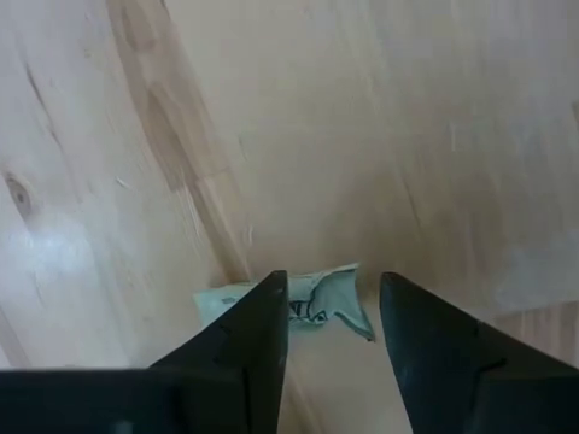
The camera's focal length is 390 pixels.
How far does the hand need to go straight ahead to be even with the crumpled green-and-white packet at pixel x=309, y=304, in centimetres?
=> 0.6 cm
